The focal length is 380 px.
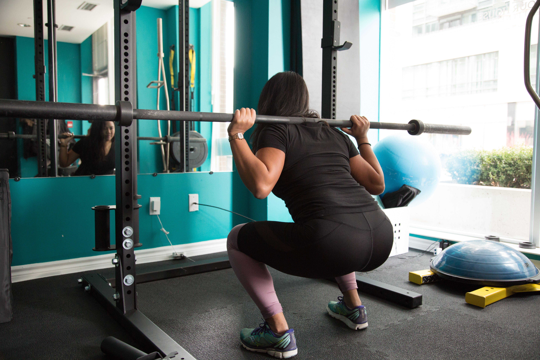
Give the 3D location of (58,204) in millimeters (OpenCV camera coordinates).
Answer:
(-1327, 151, 2373)

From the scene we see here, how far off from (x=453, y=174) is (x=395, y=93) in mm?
921

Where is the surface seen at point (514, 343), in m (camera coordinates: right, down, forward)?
(0.97, 0.65, 1.50)

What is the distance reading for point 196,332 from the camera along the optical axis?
1.62m

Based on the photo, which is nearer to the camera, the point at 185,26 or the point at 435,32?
the point at 185,26

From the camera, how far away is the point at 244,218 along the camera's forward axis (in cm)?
318

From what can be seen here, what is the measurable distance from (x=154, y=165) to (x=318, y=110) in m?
1.43

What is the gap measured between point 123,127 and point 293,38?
1857 mm

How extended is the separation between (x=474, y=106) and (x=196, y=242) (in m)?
2.44

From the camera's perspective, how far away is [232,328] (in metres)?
1.65

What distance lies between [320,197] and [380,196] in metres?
1.80

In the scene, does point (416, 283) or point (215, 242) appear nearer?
point (416, 283)

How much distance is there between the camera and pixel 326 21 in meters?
1.90

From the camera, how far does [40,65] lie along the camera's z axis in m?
2.41

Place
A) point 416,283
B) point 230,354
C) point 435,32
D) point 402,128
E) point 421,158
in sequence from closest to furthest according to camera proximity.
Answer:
1. point 230,354
2. point 402,128
3. point 416,283
4. point 421,158
5. point 435,32

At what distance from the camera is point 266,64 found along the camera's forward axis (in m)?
2.94

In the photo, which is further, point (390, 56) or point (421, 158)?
point (390, 56)

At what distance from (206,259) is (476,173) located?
7.32 feet

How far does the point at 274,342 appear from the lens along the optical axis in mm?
1397

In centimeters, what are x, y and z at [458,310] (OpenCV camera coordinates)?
(93, 65, 187)

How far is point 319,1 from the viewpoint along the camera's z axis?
3072 millimetres

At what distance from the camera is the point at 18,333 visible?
159 cm

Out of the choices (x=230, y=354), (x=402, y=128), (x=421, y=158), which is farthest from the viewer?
(x=421, y=158)
